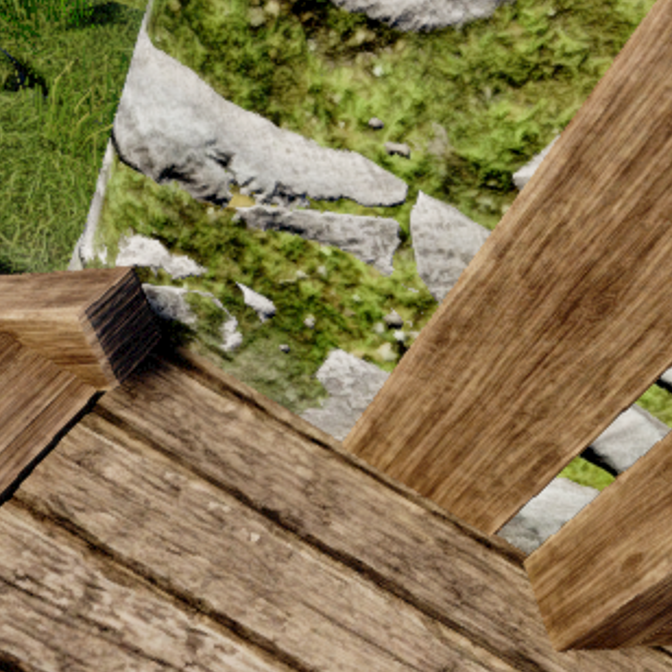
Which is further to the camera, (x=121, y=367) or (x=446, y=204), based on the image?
(x=121, y=367)

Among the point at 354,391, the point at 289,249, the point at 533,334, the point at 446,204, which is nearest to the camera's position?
the point at 446,204

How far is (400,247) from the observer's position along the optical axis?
4.45 feet

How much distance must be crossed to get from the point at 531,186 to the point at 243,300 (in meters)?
0.69

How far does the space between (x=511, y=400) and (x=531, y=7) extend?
0.79 metres

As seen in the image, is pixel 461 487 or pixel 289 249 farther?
pixel 461 487

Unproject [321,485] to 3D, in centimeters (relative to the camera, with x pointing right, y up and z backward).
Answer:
(-3, -32, -163)

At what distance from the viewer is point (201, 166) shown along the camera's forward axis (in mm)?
1397

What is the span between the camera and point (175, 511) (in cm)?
145

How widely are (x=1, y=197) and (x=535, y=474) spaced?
289 cm

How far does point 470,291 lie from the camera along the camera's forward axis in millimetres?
1347

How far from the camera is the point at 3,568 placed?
1270 mm

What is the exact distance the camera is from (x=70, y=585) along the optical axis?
1296mm

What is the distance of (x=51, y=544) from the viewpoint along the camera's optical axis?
132 cm

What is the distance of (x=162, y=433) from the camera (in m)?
1.55

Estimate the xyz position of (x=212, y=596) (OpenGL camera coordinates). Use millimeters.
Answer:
(-220, -460, -1382)

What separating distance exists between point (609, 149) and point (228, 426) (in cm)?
100

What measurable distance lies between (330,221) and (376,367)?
1.18ft

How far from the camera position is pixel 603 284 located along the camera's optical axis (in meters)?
1.25

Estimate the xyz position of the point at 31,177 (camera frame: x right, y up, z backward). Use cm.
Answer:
(-150, 80, -344)

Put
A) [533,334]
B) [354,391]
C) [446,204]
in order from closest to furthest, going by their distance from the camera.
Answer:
[446,204], [533,334], [354,391]

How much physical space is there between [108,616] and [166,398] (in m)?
0.46

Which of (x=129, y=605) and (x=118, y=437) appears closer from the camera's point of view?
(x=129, y=605)
